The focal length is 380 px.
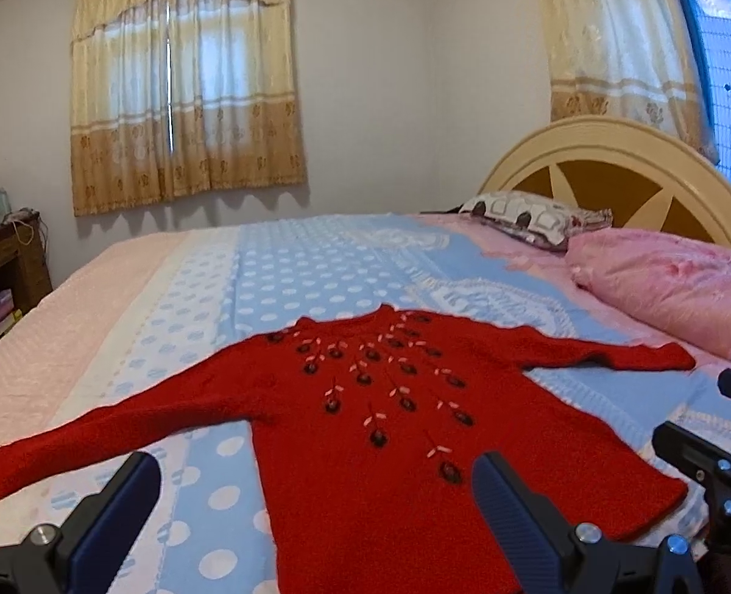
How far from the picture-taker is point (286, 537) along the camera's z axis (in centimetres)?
23.6

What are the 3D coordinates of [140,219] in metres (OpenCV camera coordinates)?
(-1.424, -0.549, 2.060)

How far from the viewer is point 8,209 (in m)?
1.609

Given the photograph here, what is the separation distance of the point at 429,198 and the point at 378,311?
207.3 cm

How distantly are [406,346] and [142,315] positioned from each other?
518 millimetres

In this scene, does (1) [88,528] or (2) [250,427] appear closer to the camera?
(1) [88,528]

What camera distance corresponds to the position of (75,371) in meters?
0.454

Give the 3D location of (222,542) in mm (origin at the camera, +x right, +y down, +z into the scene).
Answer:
(-109, 192, 231)

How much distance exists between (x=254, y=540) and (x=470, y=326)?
19.36 inches

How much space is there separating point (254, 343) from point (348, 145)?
6.691 feet

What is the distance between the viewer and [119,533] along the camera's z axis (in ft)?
0.206

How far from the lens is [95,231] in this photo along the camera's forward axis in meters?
1.968

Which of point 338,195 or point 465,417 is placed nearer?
point 465,417

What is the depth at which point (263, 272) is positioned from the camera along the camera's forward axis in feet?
2.915

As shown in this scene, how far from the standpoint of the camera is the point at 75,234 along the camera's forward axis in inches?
75.53

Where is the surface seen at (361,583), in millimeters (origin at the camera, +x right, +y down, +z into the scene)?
(4, 190, 196)

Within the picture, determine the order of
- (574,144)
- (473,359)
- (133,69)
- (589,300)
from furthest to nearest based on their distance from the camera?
1. (133,69)
2. (574,144)
3. (589,300)
4. (473,359)

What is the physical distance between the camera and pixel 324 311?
2.237 feet

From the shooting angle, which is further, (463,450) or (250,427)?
(250,427)

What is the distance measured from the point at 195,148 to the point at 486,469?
92.43 inches

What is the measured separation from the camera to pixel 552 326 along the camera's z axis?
64.8cm

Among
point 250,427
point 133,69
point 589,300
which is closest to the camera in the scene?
point 250,427

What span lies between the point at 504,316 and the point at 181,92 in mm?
2198
